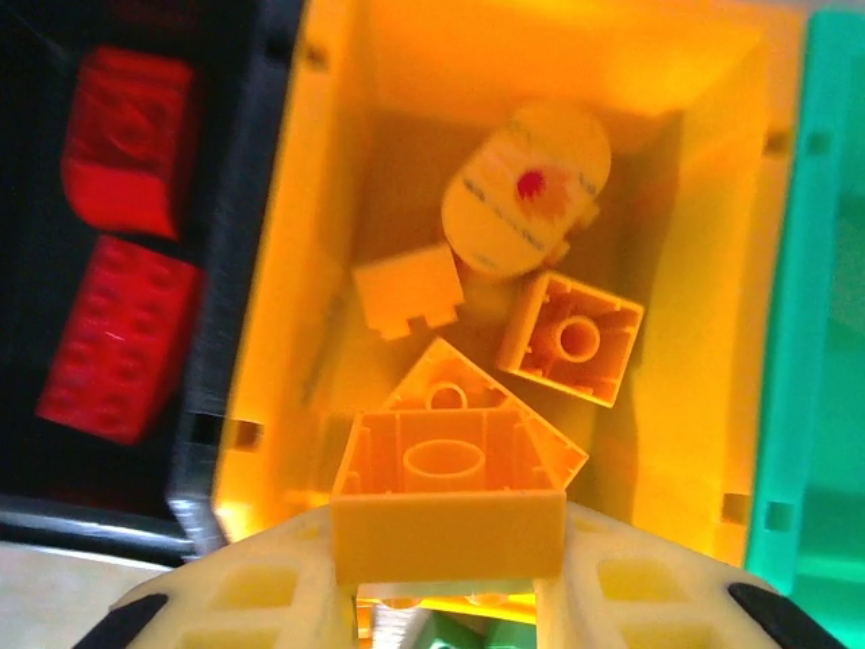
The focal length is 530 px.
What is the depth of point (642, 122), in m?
0.170
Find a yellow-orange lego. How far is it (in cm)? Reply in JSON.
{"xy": [412, 284], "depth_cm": 16.5}
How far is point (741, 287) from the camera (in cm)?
12.6
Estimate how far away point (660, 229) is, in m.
0.166
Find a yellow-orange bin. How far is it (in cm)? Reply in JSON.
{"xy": [403, 84], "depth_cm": 17.2}
